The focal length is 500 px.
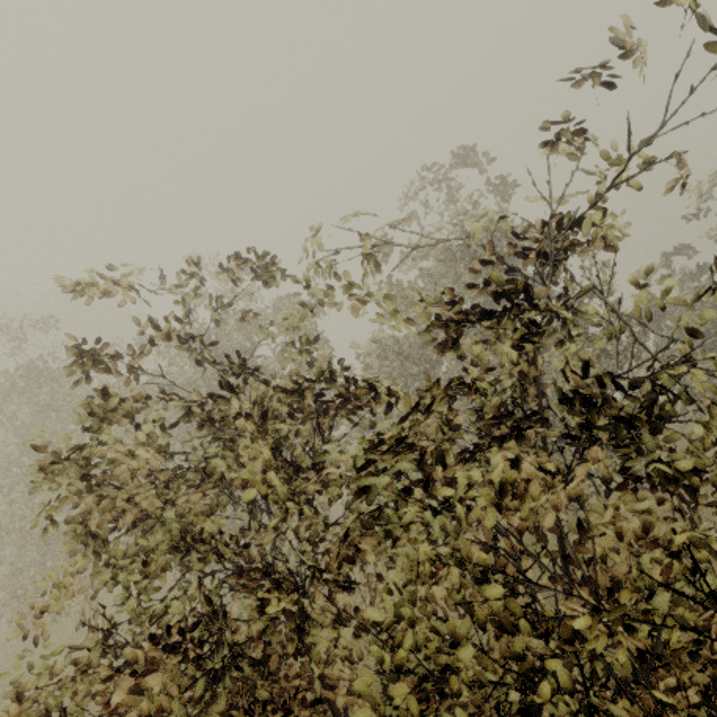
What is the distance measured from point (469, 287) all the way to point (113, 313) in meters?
33.9

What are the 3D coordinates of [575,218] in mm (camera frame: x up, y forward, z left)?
(645, 2256, -994)

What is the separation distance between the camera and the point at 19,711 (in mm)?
2108

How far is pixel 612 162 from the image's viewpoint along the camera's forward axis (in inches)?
84.5

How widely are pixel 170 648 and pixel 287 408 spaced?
4.78 ft

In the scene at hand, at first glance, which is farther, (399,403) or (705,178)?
(705,178)

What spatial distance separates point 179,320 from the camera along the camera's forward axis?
3199 millimetres

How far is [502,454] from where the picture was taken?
1745mm

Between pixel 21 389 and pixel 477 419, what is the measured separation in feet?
35.9

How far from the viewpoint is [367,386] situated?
2720 millimetres

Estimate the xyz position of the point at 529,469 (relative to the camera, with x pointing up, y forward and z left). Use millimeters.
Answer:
(-362, 1678, -565)

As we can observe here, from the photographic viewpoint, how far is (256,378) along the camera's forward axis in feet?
10.2

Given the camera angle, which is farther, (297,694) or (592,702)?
(297,694)

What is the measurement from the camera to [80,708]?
2.19 metres

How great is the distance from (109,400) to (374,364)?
23.9 ft

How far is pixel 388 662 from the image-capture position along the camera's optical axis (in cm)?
167

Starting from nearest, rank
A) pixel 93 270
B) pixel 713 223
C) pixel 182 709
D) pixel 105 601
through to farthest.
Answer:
pixel 182 709 < pixel 93 270 < pixel 105 601 < pixel 713 223

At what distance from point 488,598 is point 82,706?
6.01 feet

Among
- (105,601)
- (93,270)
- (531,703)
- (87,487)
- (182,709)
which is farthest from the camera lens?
(105,601)

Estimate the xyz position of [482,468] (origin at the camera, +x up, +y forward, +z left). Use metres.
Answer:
(-0.52, 2.46, -0.60)

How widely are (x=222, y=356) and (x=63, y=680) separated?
7.87 m

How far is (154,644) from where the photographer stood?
1860mm

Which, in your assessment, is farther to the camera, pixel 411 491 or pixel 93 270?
pixel 93 270
